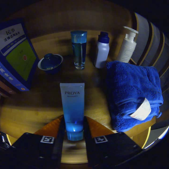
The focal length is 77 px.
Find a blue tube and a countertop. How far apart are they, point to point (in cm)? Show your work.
Blue tube: at (73, 108), depth ≈ 11.1 cm
Countertop: at (28, 112), depth ≈ 18.7 cm
Gap in the image plane ≈ 14.4 cm
Depth gap = 18.7 - 11.1 = 7.6 cm
Distance = √(gap in the image plane² + depth gap²) = √(14.4² + 7.6²) = 16.3 cm
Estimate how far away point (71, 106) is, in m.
0.11
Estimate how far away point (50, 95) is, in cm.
21.5
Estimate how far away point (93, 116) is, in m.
0.18
